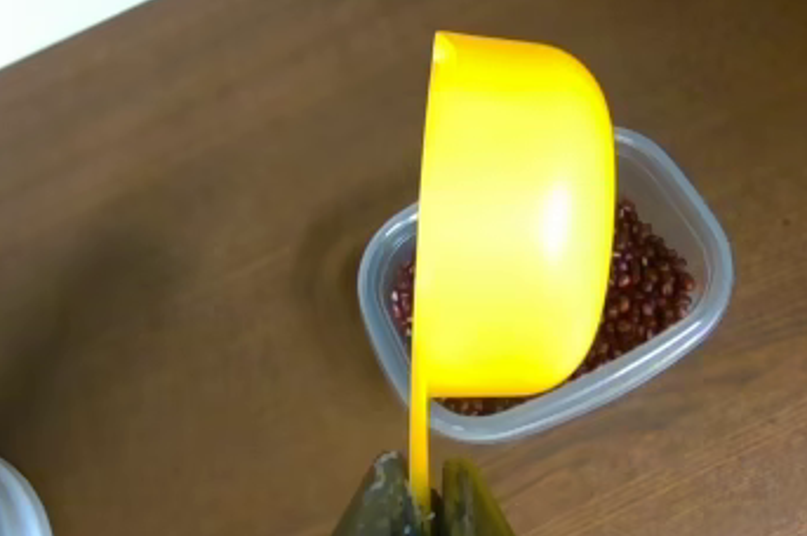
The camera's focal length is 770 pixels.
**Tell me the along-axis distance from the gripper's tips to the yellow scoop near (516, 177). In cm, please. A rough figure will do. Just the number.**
2

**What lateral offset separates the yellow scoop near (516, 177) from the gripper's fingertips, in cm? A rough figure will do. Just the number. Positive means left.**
-1

